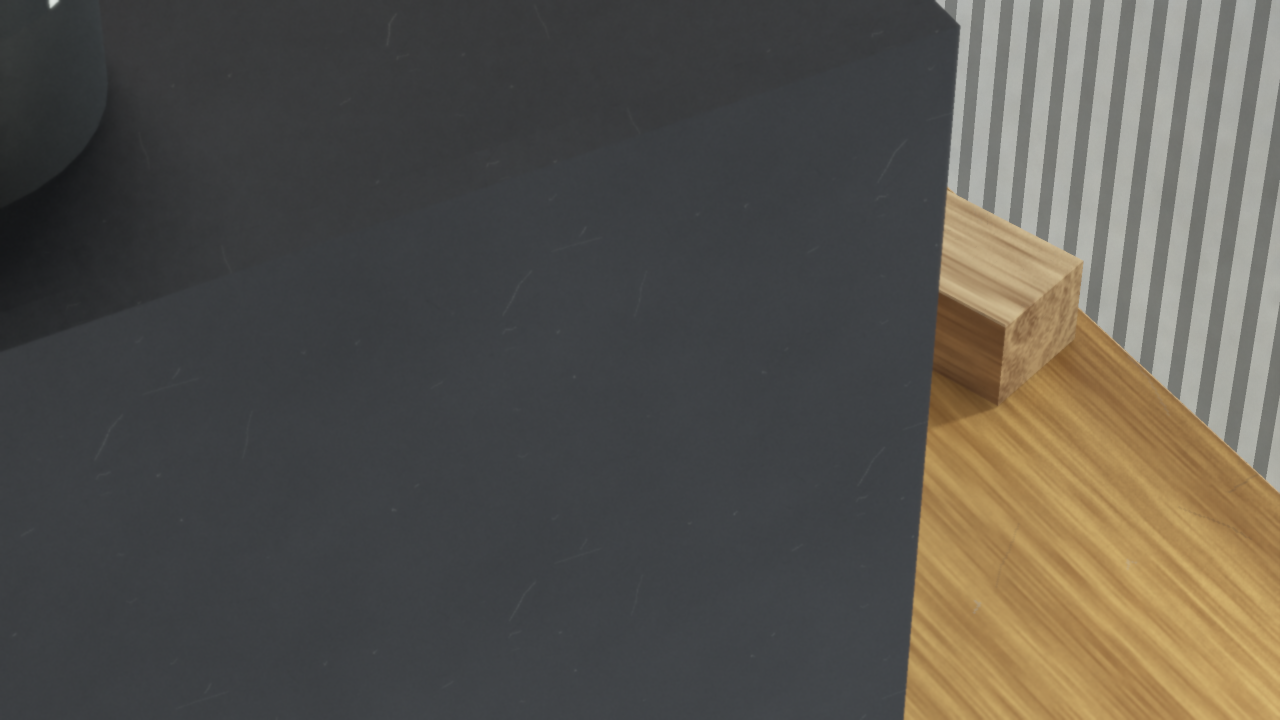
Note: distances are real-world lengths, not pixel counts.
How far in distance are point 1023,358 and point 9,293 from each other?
1.675ft

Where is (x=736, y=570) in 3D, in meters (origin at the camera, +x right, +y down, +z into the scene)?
(0.023, 0.050, 0.891)

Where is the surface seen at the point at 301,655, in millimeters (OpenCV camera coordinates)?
(-74, 65, 832)

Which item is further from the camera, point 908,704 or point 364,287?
point 908,704

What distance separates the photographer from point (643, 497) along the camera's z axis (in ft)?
2.81

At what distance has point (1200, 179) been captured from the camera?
177.3 cm

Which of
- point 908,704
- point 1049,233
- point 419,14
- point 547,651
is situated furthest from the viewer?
point 1049,233

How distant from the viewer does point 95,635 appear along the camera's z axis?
31.31 inches

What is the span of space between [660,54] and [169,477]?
5.43 inches

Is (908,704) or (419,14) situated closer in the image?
(419,14)

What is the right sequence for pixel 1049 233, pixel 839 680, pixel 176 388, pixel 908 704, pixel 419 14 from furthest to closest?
pixel 1049 233, pixel 908 704, pixel 839 680, pixel 419 14, pixel 176 388

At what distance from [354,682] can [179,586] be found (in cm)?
6.3

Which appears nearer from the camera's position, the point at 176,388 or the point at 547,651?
the point at 176,388

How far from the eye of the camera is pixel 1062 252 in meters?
1.20

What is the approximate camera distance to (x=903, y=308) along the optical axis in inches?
33.96

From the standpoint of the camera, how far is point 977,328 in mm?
1182

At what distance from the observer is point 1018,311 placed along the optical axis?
1178 mm

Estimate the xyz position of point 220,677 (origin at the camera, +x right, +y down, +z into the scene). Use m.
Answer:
(-0.091, 0.069, 0.823)

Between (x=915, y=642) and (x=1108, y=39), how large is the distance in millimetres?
731

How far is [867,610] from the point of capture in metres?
0.93

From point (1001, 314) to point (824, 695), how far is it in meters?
0.27

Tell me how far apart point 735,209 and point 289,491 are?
113 mm

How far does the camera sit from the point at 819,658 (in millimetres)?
928
